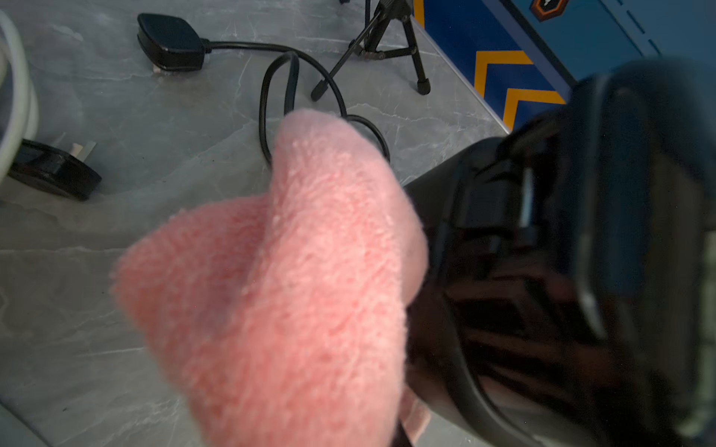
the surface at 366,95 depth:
33 cm
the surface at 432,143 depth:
35 cm
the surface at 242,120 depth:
26 cm
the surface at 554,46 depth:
38 cm
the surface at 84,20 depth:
23 cm
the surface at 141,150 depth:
22 cm
